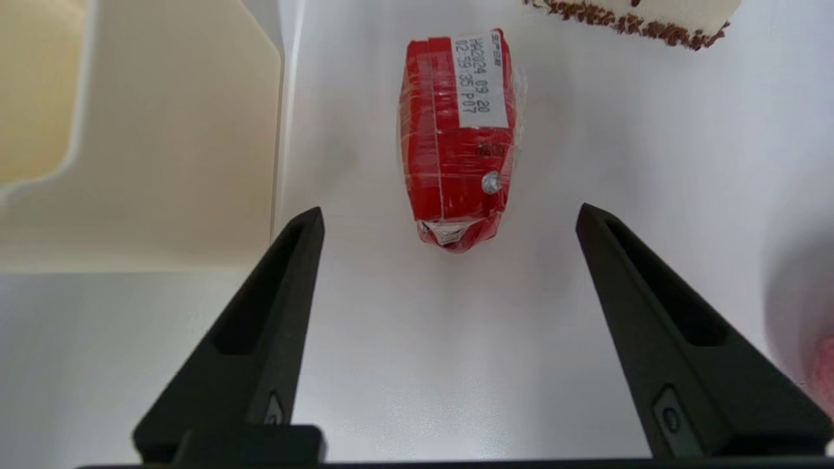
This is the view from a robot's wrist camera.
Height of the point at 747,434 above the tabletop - 121 millimeters
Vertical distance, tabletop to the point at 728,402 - 117 millimeters
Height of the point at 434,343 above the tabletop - 0 millimeters
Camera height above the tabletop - 188 millimeters
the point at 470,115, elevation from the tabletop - 90 millimeters
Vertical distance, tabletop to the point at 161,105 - 83 millimeters
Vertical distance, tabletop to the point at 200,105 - 65 millimeters
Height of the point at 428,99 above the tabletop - 89 millimeters
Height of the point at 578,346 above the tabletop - 0 millimeters
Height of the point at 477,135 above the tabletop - 90 millimeters
